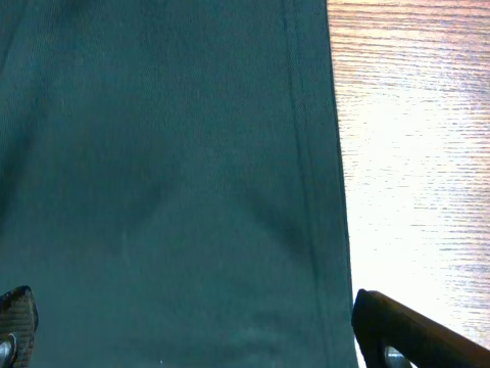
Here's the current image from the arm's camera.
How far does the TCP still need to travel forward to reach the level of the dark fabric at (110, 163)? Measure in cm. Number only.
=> 10
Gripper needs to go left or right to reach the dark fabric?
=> left
